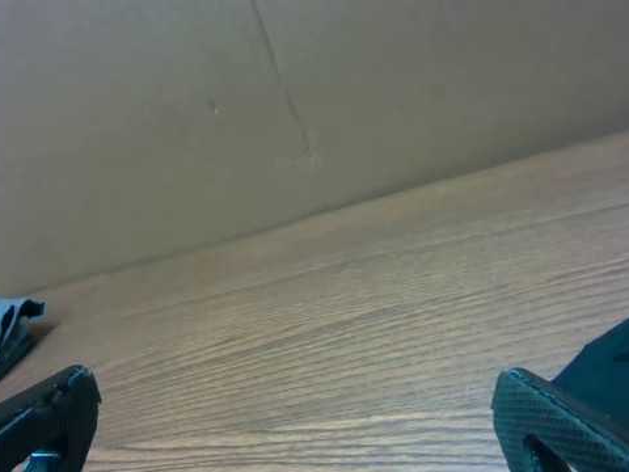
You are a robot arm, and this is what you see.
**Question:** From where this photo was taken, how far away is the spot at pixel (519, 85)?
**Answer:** 53.9 cm.

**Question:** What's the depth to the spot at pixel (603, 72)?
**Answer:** 52.5 cm.

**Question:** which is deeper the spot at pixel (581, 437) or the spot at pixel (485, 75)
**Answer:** The spot at pixel (485, 75).

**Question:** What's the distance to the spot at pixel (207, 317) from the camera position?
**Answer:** 50.6 cm.

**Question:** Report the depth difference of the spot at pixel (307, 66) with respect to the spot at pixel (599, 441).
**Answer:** 47.4 cm.

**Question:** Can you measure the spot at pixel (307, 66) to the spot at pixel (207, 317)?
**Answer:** 33.8 cm.

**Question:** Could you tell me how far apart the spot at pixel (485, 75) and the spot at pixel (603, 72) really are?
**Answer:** 13.8 cm.

